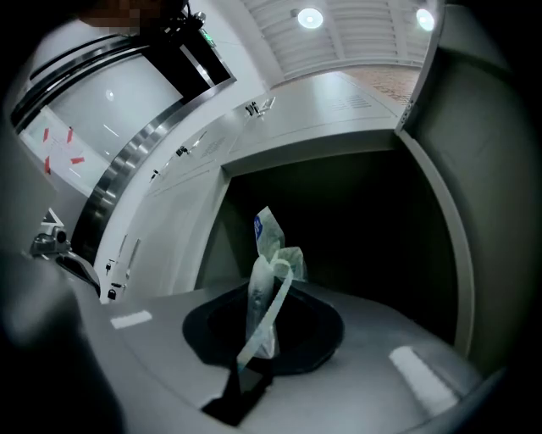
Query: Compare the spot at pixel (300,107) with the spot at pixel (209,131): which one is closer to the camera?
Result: spot at pixel (300,107)
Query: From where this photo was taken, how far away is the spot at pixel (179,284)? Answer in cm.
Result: 12.2
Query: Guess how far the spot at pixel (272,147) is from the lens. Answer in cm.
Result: 16.2
